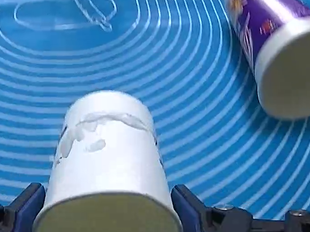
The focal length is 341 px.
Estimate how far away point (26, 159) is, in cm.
20.2
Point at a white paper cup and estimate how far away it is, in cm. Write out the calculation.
Location: (104, 171)
Endpoints: (48, 187), (168, 187)
Size in pixels = 168 - 48 = 120 px
True size: about 4.3 cm
Depth = focal length * true size / size in pixels = 341 * 4.3 / 120 = 12.2 cm
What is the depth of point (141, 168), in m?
0.117
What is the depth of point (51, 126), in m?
0.219
